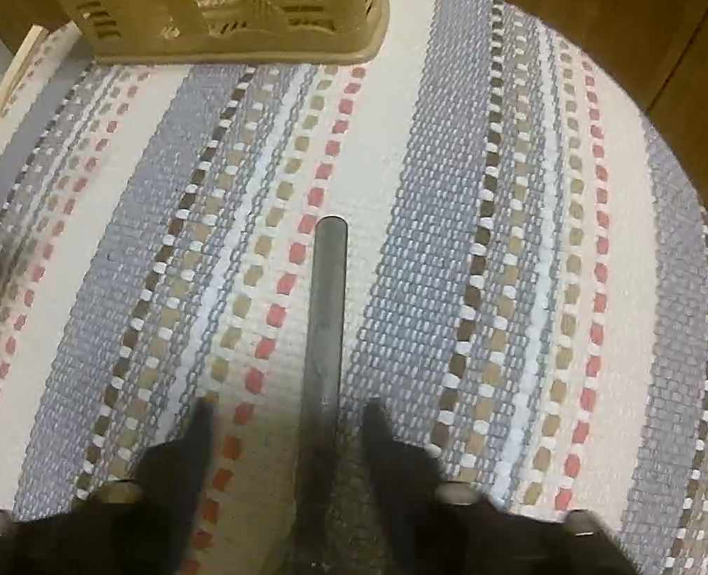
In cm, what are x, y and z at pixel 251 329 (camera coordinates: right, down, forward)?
(-3.8, 1.6, 15.8)

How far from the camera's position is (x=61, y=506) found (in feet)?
0.442

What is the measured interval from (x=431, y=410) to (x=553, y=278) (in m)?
0.072

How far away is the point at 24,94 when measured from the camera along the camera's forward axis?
222mm

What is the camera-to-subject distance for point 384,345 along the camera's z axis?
0.507 ft

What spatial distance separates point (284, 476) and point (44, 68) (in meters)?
0.323

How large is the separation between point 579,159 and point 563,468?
0.442 feet

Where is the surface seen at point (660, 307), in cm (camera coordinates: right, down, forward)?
(13.6, 0.6, 15.4)

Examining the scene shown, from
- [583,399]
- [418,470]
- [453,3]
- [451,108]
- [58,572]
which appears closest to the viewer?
[58,572]

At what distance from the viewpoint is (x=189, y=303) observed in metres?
0.162

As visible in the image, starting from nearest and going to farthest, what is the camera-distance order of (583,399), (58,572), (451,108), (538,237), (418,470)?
1. (58,572)
2. (418,470)
3. (583,399)
4. (538,237)
5. (451,108)

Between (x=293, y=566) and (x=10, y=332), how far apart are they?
172 millimetres

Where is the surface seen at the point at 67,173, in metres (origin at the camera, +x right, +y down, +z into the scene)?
(-0.152, -0.065, 0.190)

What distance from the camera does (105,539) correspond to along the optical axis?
0.191ft

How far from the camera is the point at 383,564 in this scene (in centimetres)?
12.9

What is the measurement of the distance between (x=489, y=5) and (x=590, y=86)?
0.262 feet

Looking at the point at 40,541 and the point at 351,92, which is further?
the point at 351,92

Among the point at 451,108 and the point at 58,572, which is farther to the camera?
the point at 451,108

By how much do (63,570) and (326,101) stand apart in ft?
0.662

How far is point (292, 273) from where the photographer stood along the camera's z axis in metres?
0.165

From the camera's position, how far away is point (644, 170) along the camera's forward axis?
6.93 inches

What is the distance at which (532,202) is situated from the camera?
0.171 m

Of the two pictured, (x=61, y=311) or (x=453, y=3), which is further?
(x=453, y=3)
